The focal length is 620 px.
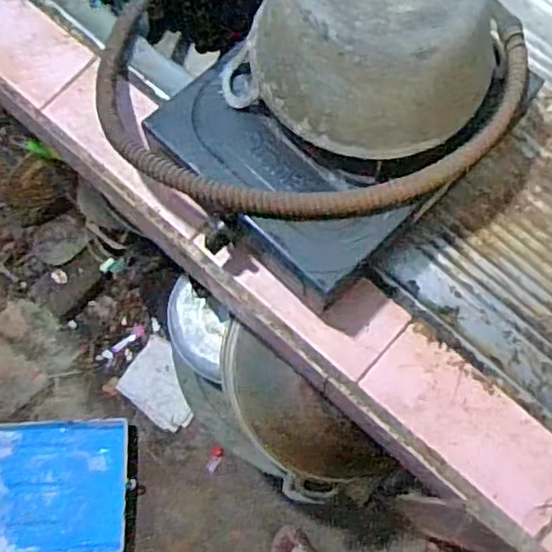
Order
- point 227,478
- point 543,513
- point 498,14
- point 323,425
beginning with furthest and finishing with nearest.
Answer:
point 227,478
point 323,425
point 498,14
point 543,513

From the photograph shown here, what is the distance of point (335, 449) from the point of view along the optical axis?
0.89 m

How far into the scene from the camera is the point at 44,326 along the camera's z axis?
61.16 inches

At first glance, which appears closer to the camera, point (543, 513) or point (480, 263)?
point (543, 513)

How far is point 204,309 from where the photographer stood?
99.8 centimetres

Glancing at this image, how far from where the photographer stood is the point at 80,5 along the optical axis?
0.84m

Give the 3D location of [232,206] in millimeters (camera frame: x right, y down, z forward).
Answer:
(-42, -68, 633)

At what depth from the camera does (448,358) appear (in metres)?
0.67

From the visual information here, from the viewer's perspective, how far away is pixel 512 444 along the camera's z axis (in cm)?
64.0

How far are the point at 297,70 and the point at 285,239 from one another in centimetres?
15.5

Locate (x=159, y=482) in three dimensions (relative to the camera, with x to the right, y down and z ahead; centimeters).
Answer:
(-27.6, 49.2, 145.1)

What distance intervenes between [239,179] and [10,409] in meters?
1.12

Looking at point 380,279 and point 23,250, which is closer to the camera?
point 380,279

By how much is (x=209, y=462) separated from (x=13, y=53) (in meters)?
0.97

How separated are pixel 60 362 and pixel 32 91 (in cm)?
89.4

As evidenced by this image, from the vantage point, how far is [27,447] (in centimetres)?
146.3

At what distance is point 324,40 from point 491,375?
383mm

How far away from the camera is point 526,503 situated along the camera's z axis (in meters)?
0.62

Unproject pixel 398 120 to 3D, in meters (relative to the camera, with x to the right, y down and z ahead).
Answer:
(0.112, -0.141, 0.579)

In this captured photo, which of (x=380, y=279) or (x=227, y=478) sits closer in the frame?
(x=380, y=279)

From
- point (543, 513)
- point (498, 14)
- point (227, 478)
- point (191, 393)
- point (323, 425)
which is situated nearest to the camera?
point (543, 513)

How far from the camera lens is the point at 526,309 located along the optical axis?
0.70 m

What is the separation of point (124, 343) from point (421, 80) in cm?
115.0
